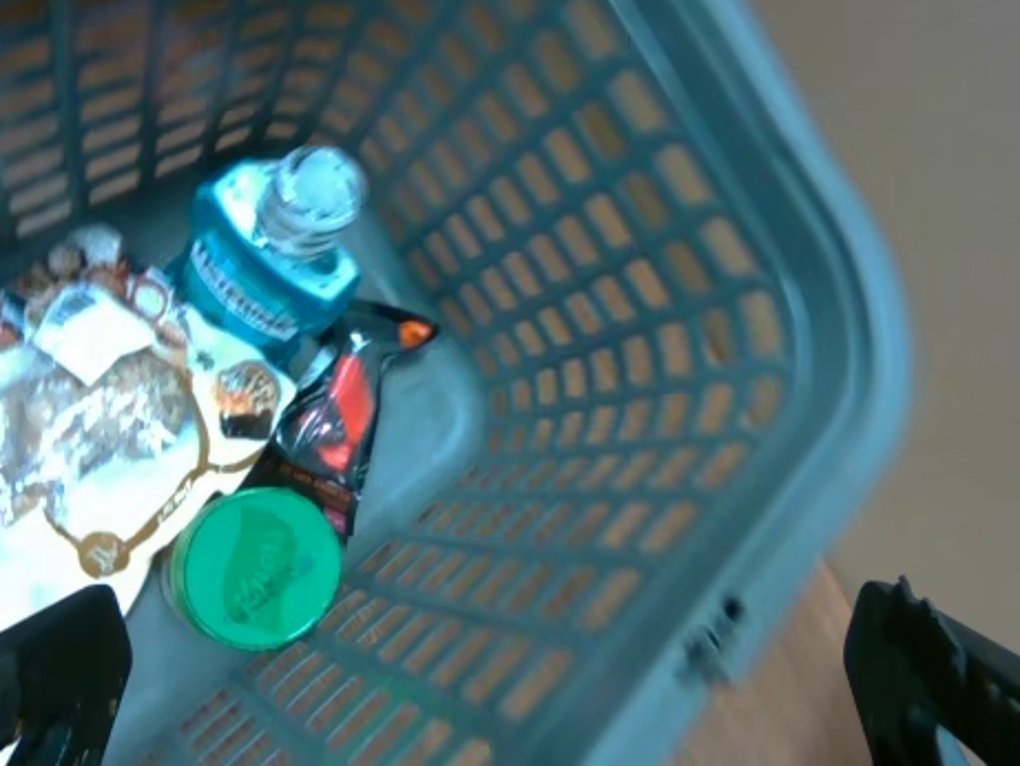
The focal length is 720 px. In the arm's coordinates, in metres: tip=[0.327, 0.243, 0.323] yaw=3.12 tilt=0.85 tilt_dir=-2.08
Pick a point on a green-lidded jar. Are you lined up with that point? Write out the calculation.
Green-lidded jar: pixel (255, 554)
Spot straight below the gripper: (214, 583)
Offset right in the image ~ 0.015 m
Offset up in the image ~ 0.012 m
Image right, in the arm's axes = (cos(yaw), sin(yaw)) = (cos(3.12), sin(3.12)) = (-1.000, 0.022)
Image up, in the arm's axes = (-sin(yaw), cos(yaw)) = (-0.022, -1.000)
Move = offset right * image right + offset up * image up = 0.015 * (-1.000, 0.022) + 0.012 * (-0.022, -1.000) = (-0.015, -0.012) m
Goal = tip + move = (0.327, 0.243) + (-0.015, -0.012) = (0.312, 0.231) m
Distance to move = sqrt((-0.015)**2 + (-0.012)**2) = 0.019 m
Lined up (within 0.02 m)? 0.019 < 0.02, so yes
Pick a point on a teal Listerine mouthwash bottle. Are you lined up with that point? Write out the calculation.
Teal Listerine mouthwash bottle: pixel (271, 275)
Spot straight below the gripper: (214, 583)
Offset right in the image ~ 0.003 m
Offset up in the image ~ 0.122 m
Image right, in the arm's axes = (cos(yaw), sin(yaw)) = (cos(3.12), sin(3.12)) = (-1.000, 0.022)
Image up, in the arm's axes = (-sin(yaw), cos(yaw)) = (-0.022, -1.000)
Move = offset right * image right + offset up * image up = 0.003 * (-1.000, 0.022) + 0.122 * (-0.022, -1.000) = (-0.006, -0.122) m
Goal = tip + move = (0.327, 0.243) + (-0.006, -0.122) = (0.321, 0.121) m
Distance to move = sqrt((-0.006)**2 + (-0.122)**2) = 0.122 m
Lined up (within 0.02 m)? 0.122 >= 0.02, so no
